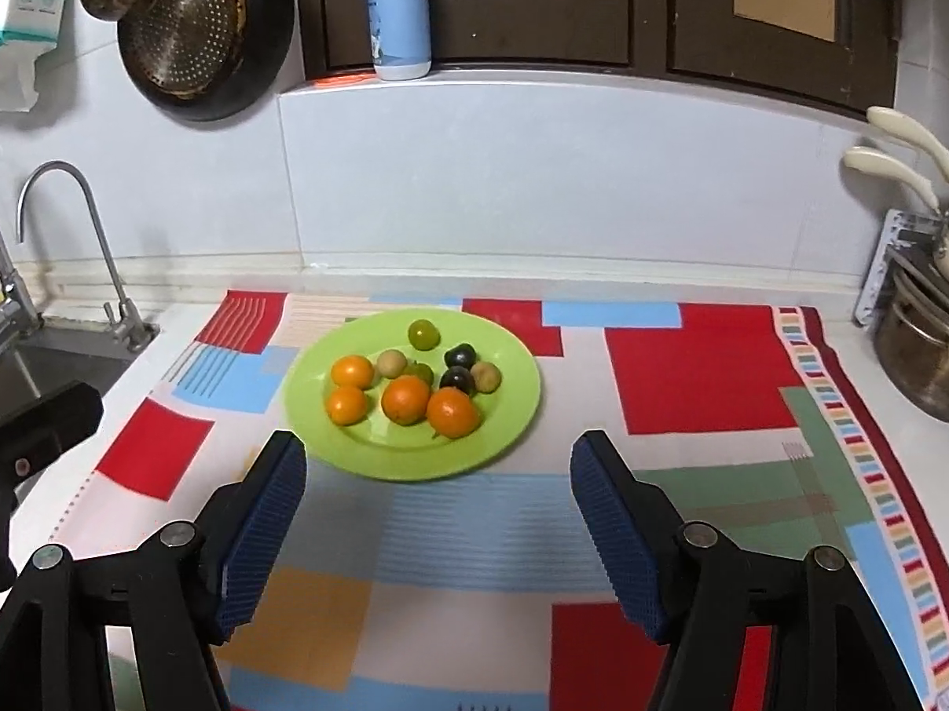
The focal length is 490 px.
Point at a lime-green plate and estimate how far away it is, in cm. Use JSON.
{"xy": [376, 448], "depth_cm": 36.1}
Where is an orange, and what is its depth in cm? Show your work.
Pixel: (402, 402)
Edges: (397, 423), (413, 375)
Apparent span = sqrt((413 - 397)^2 + (423 - 375)^2) = 51 px
Actual span: about 4.0 cm
Distance from the camera = focal length * actual span / apparent span = 490 * 4.0 / 51 = 38.4 cm
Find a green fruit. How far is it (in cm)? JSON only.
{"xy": [424, 335], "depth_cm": 46.7}
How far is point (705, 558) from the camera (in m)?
0.07
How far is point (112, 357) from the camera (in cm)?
52.0
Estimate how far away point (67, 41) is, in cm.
42.0
